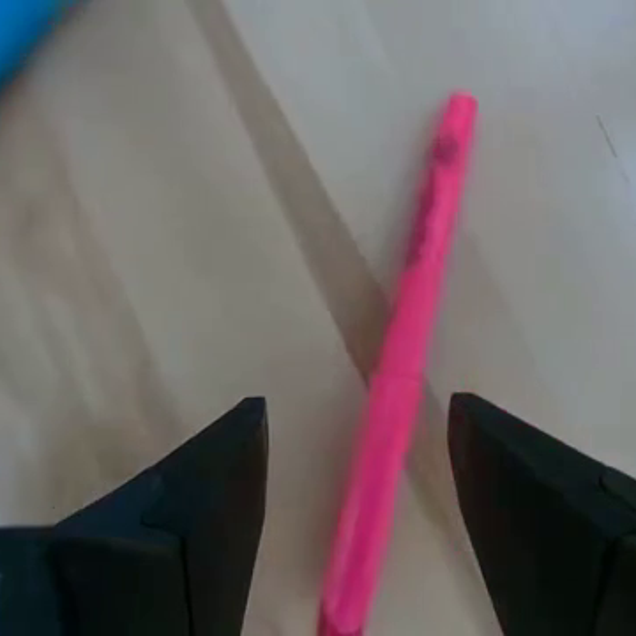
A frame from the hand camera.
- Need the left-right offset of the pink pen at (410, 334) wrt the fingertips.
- 1.3 centimetres right.
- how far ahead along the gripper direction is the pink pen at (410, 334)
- 2.9 centimetres.
